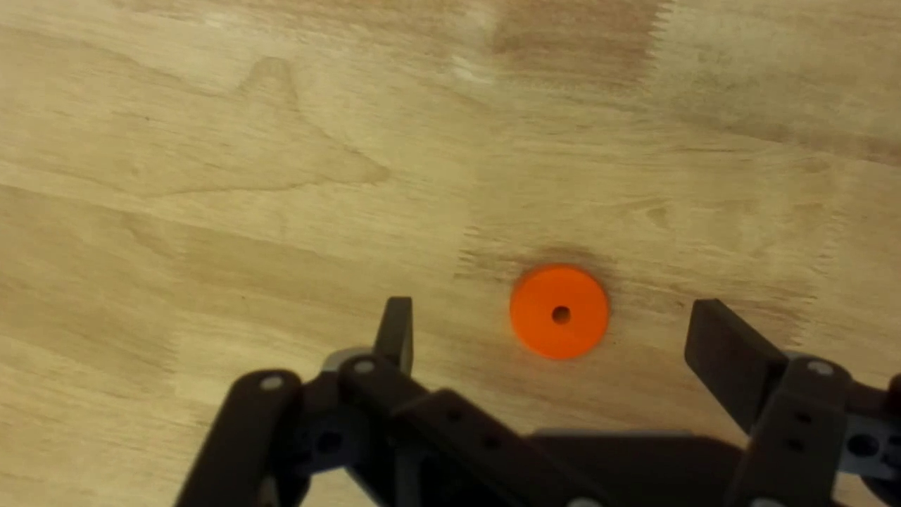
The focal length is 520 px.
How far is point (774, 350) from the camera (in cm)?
12.7
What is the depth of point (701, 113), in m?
0.187
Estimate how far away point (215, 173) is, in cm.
20.7
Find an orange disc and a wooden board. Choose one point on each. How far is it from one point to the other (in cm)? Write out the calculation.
Orange disc: pixel (558, 300), depth ≈ 19.5 cm
Wooden board: pixel (283, 160), depth ≈ 20.4 cm
Offset in the image plane ≈ 12.0 cm
Depth offset = 20.4 − 19.5 = 0.9 cm
Total distance = √(offset in the image plane² + depth offset²) = √(12.0² + 0.9²) = 12.0 cm
